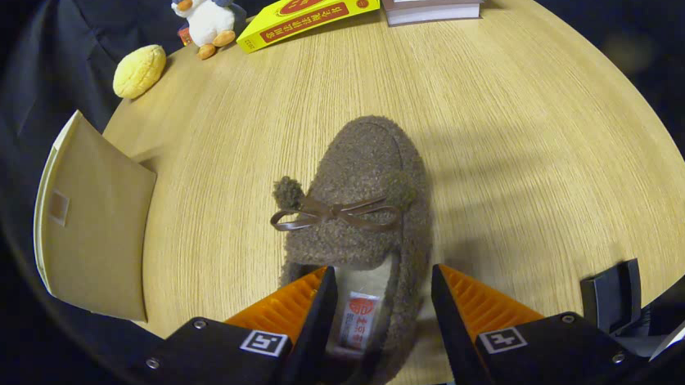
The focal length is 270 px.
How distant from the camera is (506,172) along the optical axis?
198 millimetres

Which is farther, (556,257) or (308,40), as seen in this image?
(308,40)

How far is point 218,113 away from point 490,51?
0.40 m

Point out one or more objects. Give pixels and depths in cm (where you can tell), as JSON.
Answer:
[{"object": "beige storage box panel", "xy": [96, 226]}, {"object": "brown fuzzy slipper", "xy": [358, 185], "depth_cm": 16.1}, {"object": "yellow book", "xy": [308, 10], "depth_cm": 32.6}, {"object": "yellow bun-shaped toy", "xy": [138, 72]}, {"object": "wooden table", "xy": [520, 127], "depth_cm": 21.0}, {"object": "dark clamp", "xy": [611, 293]}]

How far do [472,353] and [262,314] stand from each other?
0.09m

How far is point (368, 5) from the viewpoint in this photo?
0.31m

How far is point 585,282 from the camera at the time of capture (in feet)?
0.43

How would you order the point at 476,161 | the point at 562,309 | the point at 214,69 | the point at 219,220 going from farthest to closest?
1. the point at 214,69
2. the point at 219,220
3. the point at 476,161
4. the point at 562,309

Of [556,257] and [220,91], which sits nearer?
[556,257]

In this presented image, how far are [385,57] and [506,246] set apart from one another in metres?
0.29

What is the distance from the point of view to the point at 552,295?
14.4 cm

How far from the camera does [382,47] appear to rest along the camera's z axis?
1.037 ft

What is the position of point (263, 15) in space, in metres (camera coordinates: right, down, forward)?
(-0.178, -0.394, 0.410)

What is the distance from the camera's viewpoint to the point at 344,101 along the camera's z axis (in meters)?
0.29

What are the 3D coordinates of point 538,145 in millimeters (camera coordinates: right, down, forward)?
(180, -46, 197)

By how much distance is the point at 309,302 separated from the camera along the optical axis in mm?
117

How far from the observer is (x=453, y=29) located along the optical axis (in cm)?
29.6

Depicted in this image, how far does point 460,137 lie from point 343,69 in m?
0.19
